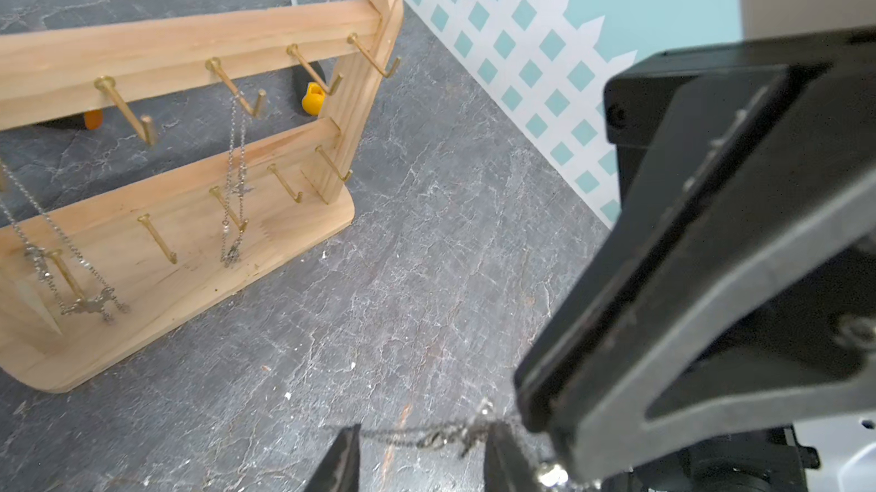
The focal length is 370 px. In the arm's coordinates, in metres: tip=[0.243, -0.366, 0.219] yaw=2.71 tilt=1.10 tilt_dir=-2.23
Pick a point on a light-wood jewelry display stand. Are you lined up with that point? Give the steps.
Light-wood jewelry display stand: pixel (20, 78)
Going straight down, the gripper lands at: (422, 452)
Error right in the image ≈ -0.131 m
Error up in the image ≈ 0.095 m
Image right, in the arm's axes = (cos(yaw), sin(yaw)) = (cos(2.71), sin(2.71)) = (-0.908, 0.418)
Image up, in the arm's axes = (-sin(yaw), cos(yaw)) = (-0.418, -0.908)
Move = error right × image right + error up × image up = -0.131 × (-0.908, 0.418) + 0.095 × (-0.418, -0.908) = (0.079, -0.141) m
Target = tip + move = (0.243, -0.366) + (0.079, -0.141) = (0.322, -0.507) m
Length of the move = √(0.079² + (-0.141)²) = 0.162 m
Lined up (within 0.02 m)? 0.162 ≥ 0.02, so no
